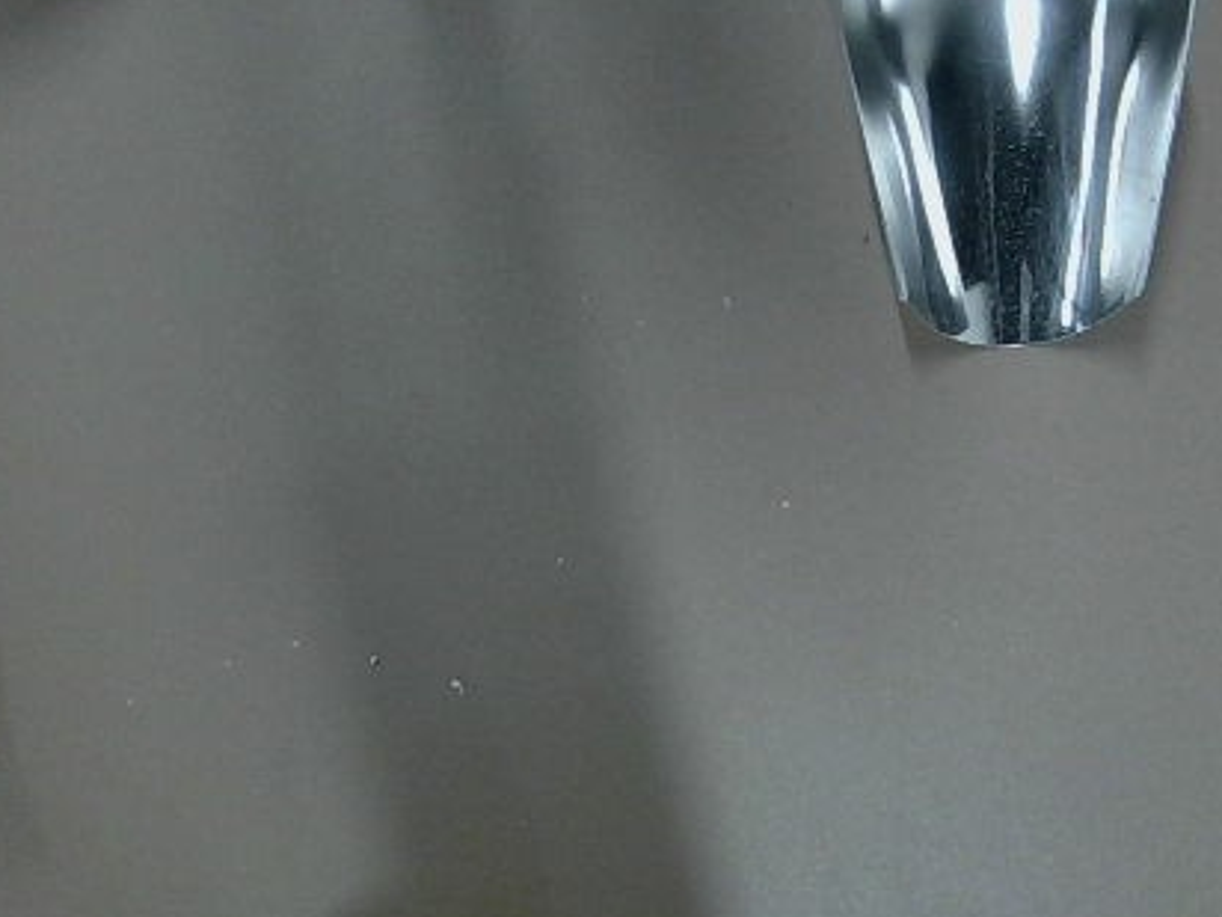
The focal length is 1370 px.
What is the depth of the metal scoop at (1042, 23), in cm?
37.4
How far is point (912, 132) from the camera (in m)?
0.389
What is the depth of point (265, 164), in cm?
42.3
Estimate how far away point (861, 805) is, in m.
0.409
